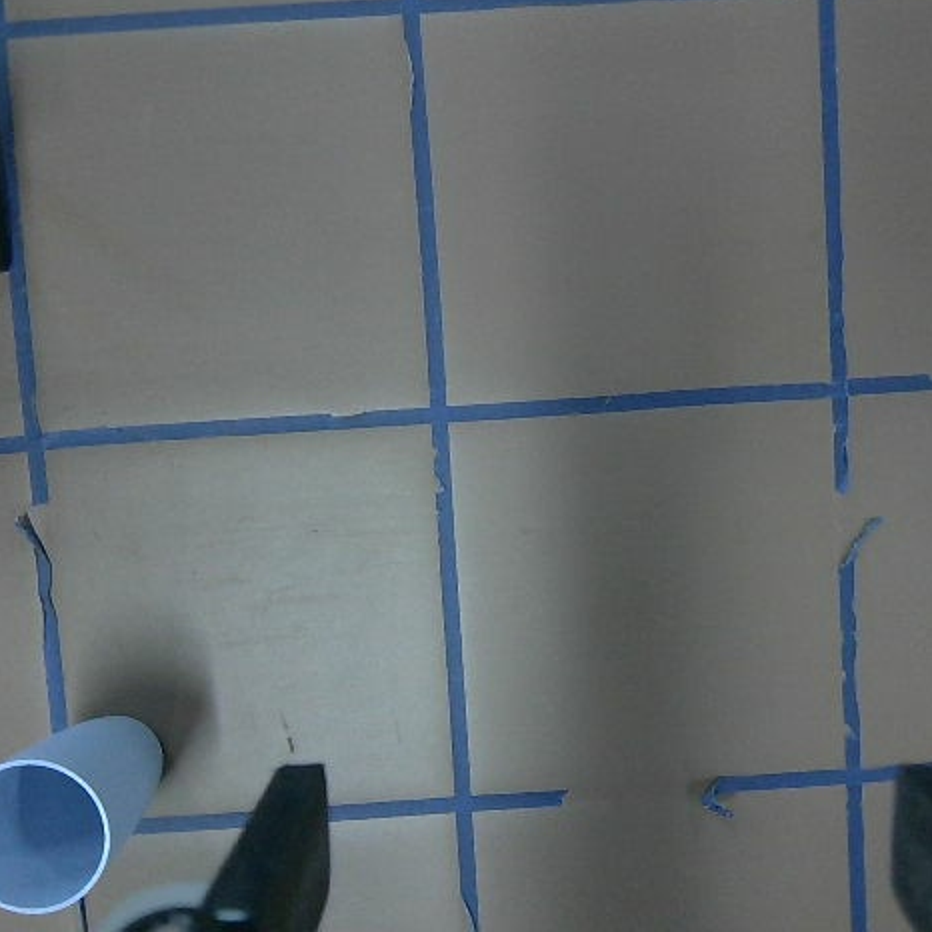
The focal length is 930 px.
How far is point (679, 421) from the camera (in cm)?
55.2
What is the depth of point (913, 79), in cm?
54.2
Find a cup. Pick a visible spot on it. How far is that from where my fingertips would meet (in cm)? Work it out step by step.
Where the fingertips would meet: at (603, 787), depth ≈ 16.0 cm
Cup: at (43, 821), depth ≈ 50.9 cm
Forward = object depth − fingertip depth = 50.9 − 16.0 = 34.9 cm
Right of the fingertips ≈ -28.3 cm
Down from the fingertips ≈ 14.6 cm
Distance = √(forward² + right² + down²) = √(34.9² + (-28.3)² + 14.6²) = 47.2 cm
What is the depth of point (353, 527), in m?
0.552
